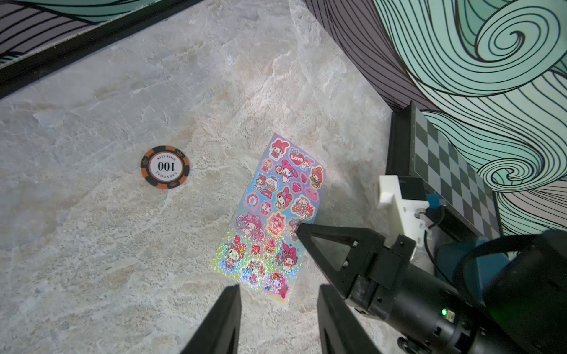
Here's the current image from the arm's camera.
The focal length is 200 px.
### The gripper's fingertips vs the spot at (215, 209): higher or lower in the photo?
lower

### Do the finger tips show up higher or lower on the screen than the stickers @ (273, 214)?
lower

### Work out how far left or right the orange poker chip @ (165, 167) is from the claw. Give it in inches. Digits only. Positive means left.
4.5

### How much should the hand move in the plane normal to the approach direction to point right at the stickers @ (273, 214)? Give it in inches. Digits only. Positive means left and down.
(0.3, 2.1)

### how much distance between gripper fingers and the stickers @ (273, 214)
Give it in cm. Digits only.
14.2

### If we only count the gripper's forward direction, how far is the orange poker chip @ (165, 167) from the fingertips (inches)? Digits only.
4.7

